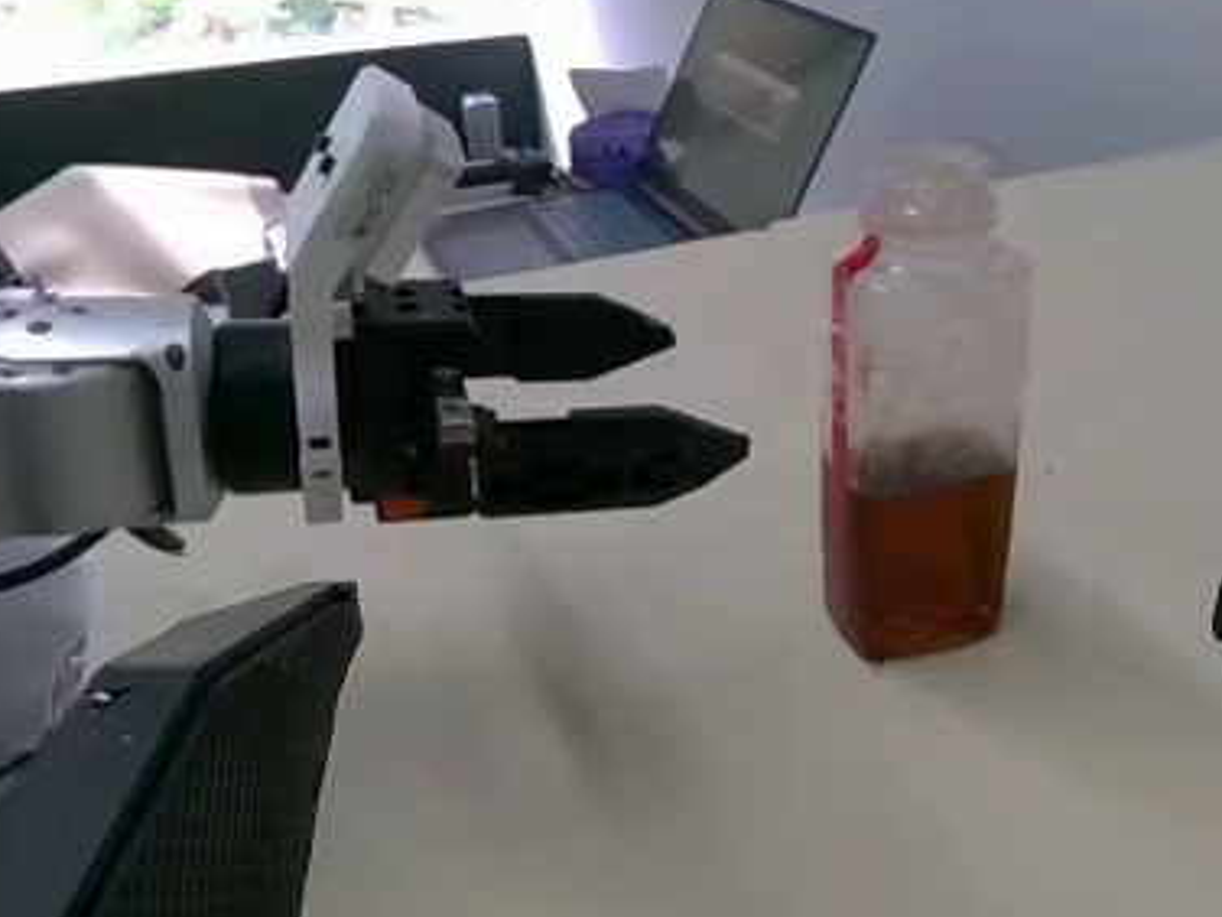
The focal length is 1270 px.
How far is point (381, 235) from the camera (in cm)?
32.4
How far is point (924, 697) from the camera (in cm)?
39.7
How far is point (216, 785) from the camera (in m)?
0.072
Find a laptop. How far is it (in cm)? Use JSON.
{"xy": [758, 95], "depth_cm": 107.3}
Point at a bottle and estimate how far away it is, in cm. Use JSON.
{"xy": [931, 291], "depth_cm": 35.0}
